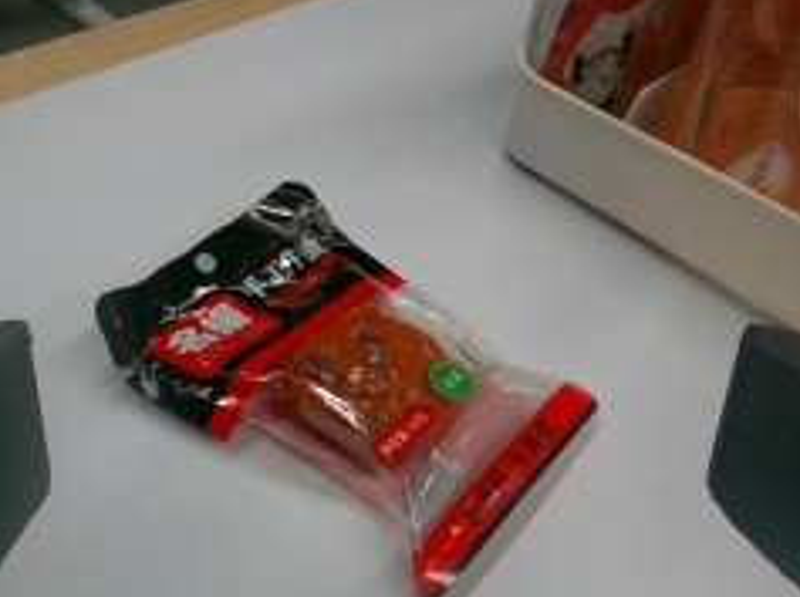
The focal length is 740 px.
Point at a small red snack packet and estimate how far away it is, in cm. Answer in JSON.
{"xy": [278, 335], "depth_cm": 25.9}
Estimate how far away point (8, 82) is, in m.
0.400
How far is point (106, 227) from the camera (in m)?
0.309
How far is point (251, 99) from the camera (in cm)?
38.8
